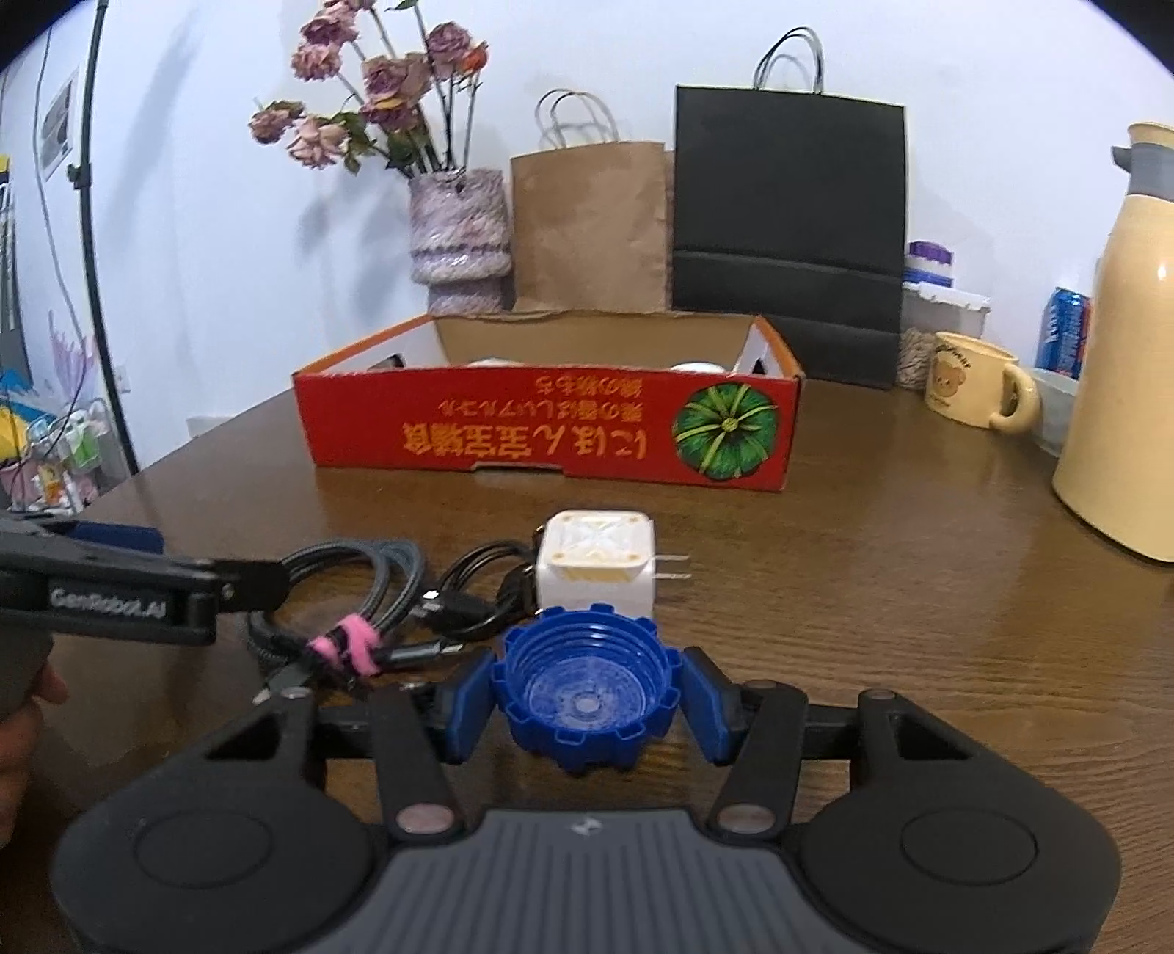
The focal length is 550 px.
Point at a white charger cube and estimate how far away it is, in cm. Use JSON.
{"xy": [596, 562], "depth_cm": 19.9}
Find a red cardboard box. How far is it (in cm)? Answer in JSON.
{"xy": [547, 434], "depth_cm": 31.8}
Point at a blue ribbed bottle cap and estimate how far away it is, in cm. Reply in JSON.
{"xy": [585, 694], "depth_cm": 13.8}
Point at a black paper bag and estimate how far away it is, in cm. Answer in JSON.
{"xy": [789, 228], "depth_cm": 47.8}
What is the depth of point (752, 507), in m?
0.299
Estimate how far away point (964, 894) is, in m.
0.036
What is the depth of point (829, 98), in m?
0.391
